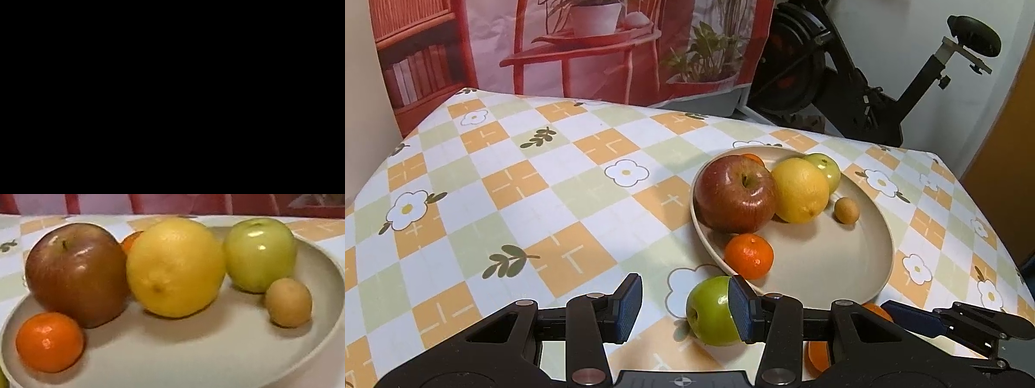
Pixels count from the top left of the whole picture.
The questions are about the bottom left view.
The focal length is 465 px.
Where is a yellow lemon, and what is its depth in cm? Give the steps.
Location: (175, 269)
Opposite edges: (176, 218), (176, 319)
Span in pixels = 319 - 218 = 101 px
Actual span: about 5.7 cm
Depth = focal length * actual span / span in pixels = 465 * 5.7 / 101 = 26.2 cm
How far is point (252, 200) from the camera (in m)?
0.952
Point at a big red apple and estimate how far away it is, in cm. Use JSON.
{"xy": [76, 274], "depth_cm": 25.9}
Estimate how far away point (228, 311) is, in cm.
26.8
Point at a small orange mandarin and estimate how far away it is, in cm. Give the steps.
Location: (49, 341)
Opposite edges: (18, 354), (83, 331)
Span in pixels = sqrt((83 - 18)^2 + (354 - 331)^2) = 69 px
Actual span: about 3.9 cm
Depth = focal length * actual span / span in pixels = 465 * 3.9 / 69 = 26.3 cm
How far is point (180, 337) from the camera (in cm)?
25.9
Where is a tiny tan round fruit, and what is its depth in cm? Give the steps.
Location: (287, 302)
Opposite edges: (281, 279), (297, 328)
Span in pixels = sqrt((297 - 281)^2 + (328 - 279)^2) = 52 px
Actual span: about 2.7 cm
Depth = focal length * actual span / span in pixels = 465 * 2.7 / 52 = 24.1 cm
